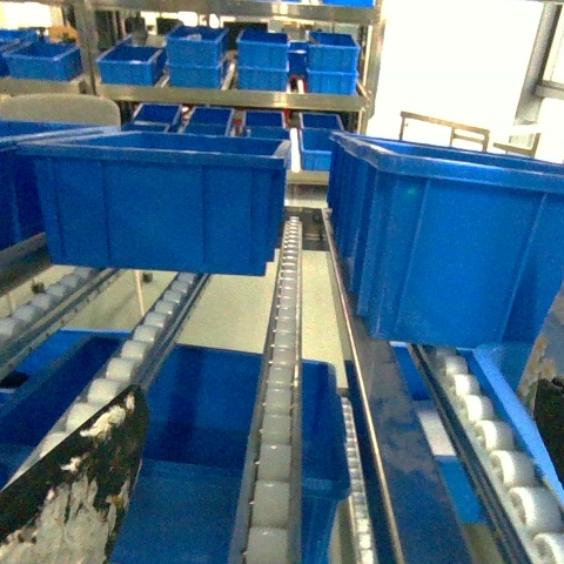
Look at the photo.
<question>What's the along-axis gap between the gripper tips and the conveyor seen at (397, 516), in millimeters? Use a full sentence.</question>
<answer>Only counting the approach direction, the conveyor seen at (397, 516) is forward of the fingertip plane by 81 mm.</answer>
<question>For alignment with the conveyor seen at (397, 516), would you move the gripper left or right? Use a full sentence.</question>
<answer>With the gripper as reference, the conveyor seen at (397, 516) sits to the right.</answer>
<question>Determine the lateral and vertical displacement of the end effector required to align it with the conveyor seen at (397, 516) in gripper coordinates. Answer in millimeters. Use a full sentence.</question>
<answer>To center the conveyor seen at (397, 516) on the tool axis, the gripper moves 40 mm to the right and 163 mm down.</answer>
